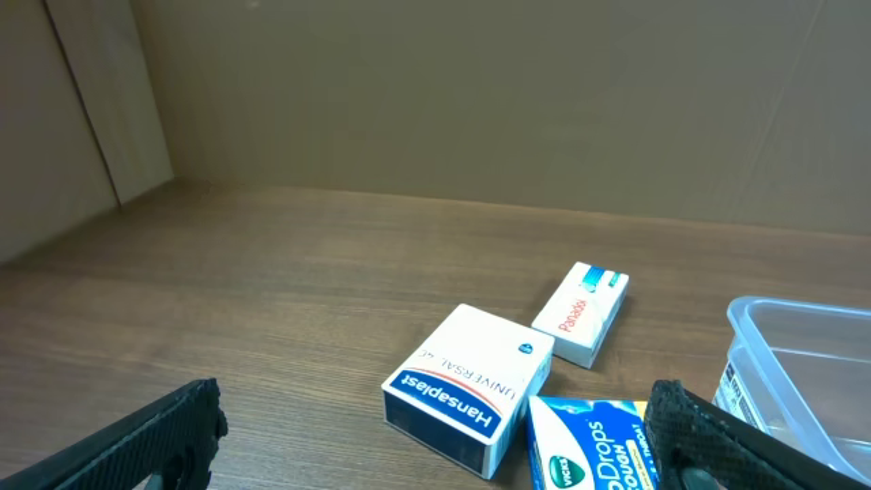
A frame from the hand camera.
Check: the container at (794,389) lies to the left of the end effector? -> No.
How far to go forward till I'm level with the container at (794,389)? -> 7 centimeters.
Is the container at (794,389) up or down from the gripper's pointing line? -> Down.
